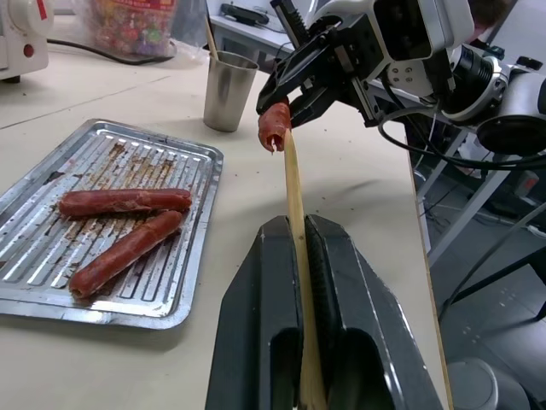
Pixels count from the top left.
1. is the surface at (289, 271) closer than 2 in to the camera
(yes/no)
No.
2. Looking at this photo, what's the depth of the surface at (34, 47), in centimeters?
36.1 cm.
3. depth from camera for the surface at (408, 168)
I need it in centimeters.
51.4 cm.
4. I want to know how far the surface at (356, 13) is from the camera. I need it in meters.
0.216 m.
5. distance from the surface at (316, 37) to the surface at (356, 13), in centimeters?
2.9 cm.
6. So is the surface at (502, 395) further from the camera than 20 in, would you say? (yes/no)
No.
